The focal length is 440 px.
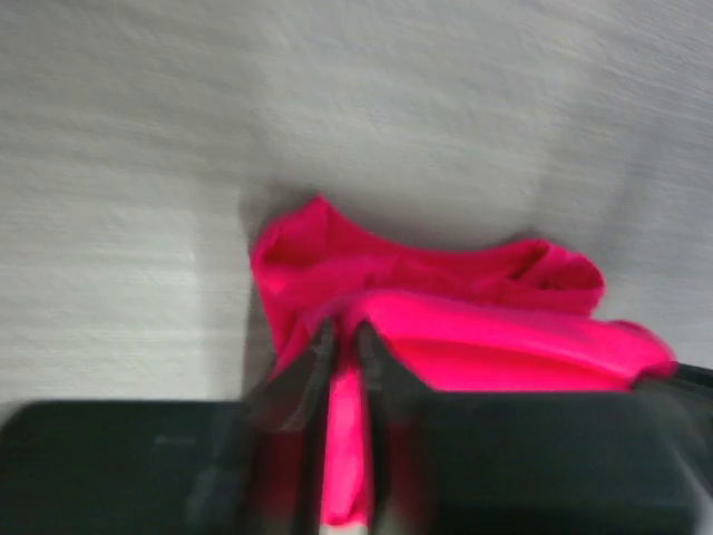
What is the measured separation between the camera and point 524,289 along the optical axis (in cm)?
27.0

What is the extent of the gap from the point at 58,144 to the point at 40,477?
179mm

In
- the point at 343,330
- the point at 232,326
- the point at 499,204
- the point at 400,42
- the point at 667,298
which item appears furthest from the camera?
the point at 667,298

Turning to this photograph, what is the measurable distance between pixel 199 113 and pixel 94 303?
0.330ft

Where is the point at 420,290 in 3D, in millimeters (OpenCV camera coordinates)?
(35, 11, 243)

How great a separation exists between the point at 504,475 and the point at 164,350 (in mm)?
224

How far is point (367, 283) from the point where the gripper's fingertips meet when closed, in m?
0.076

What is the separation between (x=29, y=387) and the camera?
208mm

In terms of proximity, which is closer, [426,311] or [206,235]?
[426,311]

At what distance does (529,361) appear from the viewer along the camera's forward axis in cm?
21.1

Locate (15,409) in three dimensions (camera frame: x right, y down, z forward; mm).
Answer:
(-166, 68, 209)

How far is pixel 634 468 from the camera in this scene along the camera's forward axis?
3.1 cm

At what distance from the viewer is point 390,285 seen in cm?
23.3

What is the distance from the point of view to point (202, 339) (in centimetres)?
22.9

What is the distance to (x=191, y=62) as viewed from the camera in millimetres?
172

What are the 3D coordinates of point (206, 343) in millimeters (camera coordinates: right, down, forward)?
(-80, 39, 231)

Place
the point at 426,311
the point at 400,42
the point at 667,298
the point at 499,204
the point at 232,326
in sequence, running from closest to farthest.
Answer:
the point at 426,311 < the point at 400,42 < the point at 232,326 < the point at 499,204 < the point at 667,298

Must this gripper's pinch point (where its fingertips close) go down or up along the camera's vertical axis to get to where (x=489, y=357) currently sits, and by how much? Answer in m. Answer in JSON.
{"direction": "down", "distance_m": 0.022}

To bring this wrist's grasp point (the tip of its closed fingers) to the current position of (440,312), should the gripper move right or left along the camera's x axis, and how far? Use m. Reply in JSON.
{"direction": "right", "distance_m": 0.037}

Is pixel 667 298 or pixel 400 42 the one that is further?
pixel 667 298

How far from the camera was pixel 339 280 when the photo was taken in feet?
0.704

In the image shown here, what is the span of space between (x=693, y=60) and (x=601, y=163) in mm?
78

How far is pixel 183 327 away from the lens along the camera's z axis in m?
0.222

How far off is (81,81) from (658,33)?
292mm

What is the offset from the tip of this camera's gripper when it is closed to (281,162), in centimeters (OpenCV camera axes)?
(-3.2, -6.8, 5.3)

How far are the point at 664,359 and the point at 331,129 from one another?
0.221 meters
